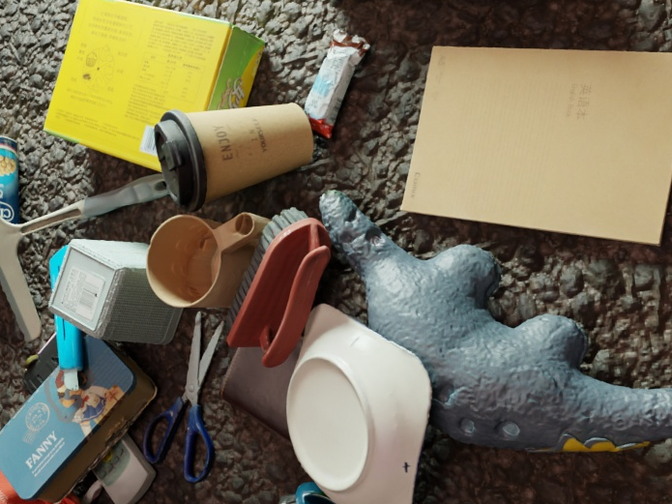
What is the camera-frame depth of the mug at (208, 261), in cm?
82.9
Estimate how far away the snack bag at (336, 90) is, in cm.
82.9
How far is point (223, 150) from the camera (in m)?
0.76
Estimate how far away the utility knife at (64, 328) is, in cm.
92.4
